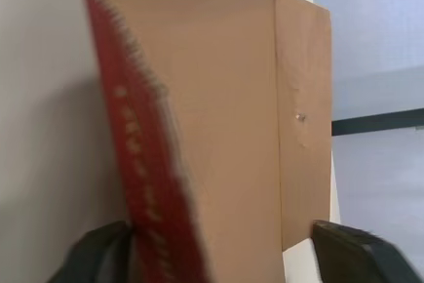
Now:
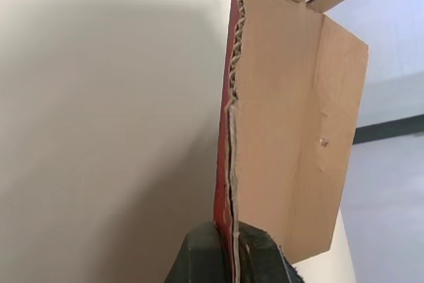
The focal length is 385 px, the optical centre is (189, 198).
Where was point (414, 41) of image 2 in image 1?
[419, 33]
